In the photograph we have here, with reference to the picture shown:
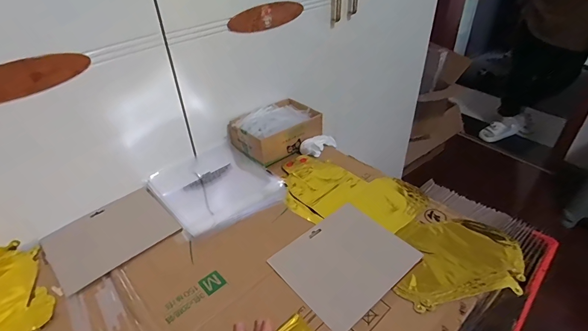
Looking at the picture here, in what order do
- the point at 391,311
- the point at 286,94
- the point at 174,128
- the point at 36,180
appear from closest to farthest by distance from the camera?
the point at 391,311 → the point at 36,180 → the point at 174,128 → the point at 286,94

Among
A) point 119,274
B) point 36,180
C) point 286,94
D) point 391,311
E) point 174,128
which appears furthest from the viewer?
point 286,94

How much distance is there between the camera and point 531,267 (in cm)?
89.5

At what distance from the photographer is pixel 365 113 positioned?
1.425 meters

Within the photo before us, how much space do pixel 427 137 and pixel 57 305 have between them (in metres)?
1.653

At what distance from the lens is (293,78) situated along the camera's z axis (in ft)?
4.469

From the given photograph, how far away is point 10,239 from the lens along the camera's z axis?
58.1cm

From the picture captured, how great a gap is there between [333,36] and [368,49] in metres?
0.138

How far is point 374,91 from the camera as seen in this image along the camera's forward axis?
1374mm

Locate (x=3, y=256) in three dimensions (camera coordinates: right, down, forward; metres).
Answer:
(-0.498, 0.156, 0.583)

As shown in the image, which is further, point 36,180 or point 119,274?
point 36,180

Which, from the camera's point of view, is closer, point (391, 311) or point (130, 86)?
point (391, 311)

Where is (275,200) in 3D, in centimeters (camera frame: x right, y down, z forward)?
(-3.7, 6.9, 67.3)

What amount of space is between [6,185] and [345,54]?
106.3 centimetres

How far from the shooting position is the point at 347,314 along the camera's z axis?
1.618 feet

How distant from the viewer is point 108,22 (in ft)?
1.982

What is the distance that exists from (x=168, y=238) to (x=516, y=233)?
3.083 feet

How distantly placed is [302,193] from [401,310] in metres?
0.284

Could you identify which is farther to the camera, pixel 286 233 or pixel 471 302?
pixel 286 233

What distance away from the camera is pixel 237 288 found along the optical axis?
52.5 cm

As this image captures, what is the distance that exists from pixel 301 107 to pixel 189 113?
0.282 metres

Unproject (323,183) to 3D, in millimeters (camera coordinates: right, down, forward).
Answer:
(62, 38, 711)

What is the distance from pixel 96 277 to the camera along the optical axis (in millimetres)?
542
